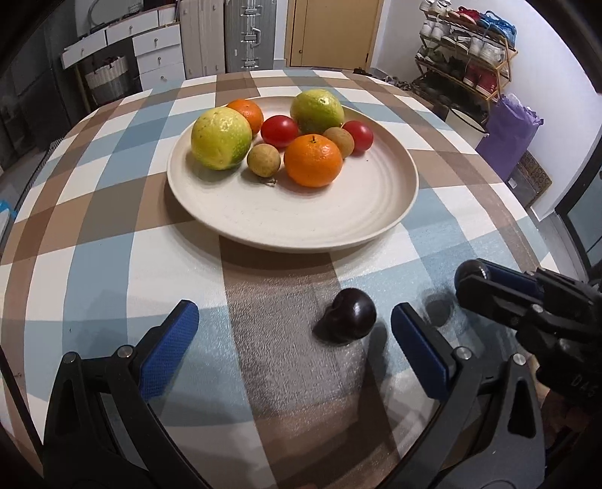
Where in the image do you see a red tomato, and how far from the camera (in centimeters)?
(279, 131), 18.0 centimeters

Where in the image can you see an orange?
[246, 113]

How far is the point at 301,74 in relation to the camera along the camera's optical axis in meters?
0.368

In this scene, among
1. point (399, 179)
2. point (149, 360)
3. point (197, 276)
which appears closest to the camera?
point (149, 360)

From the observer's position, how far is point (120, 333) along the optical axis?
98mm

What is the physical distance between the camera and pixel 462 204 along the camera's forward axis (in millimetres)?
189

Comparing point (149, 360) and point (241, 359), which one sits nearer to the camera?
point (149, 360)

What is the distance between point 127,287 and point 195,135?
0.113 m

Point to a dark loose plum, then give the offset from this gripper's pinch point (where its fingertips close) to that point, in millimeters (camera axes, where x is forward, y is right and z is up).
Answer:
[348,319], offset (-30, 25, -5)

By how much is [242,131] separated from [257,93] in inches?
7.63

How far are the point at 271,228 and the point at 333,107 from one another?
0.124m

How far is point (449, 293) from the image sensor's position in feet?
0.431

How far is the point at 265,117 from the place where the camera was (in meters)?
0.221

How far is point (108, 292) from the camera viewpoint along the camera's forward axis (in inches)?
4.35

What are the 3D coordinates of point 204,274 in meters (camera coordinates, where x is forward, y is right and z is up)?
(0.128, -0.053, -0.023)

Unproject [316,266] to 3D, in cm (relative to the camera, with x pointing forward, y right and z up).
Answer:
(13.7, 1.3, -1.9)

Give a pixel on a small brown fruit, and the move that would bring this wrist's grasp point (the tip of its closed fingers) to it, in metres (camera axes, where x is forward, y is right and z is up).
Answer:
(263, 160), offset (0.025, -0.022, 0.087)

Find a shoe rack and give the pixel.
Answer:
(466, 49)

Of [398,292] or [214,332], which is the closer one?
[214,332]

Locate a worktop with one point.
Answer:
(94,263)

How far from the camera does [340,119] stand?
18.8cm

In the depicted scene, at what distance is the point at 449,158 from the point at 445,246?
0.160 m

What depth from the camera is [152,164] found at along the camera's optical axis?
0.183 metres
